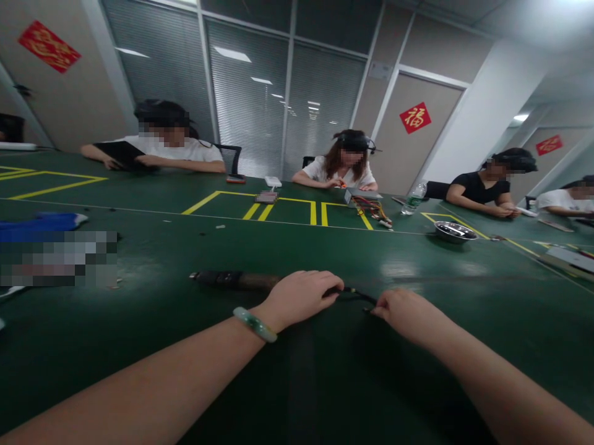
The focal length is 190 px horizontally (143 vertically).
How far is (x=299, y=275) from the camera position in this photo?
1.096 feet

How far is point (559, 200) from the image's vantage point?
1288 mm

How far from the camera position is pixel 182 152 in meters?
1.27

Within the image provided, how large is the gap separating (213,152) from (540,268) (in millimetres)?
1721

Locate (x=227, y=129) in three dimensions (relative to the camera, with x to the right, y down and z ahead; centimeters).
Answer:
(-93.9, -176.4, 299.2)

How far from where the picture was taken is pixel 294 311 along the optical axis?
282 mm

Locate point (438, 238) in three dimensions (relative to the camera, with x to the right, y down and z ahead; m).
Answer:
(0.539, 0.084, 0.632)

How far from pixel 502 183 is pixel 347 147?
3.945 feet

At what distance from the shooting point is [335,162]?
1.09 metres

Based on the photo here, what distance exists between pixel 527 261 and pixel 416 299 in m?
0.72

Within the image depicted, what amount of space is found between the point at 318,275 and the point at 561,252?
0.98 metres

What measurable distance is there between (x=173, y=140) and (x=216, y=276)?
1.25m

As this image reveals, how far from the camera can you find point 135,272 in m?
0.43

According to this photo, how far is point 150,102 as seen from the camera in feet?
3.65

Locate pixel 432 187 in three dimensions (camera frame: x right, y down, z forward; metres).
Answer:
(1.706, -0.595, 2.104)

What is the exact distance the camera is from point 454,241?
0.61m

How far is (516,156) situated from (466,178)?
0.953 feet

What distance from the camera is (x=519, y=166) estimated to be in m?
0.90
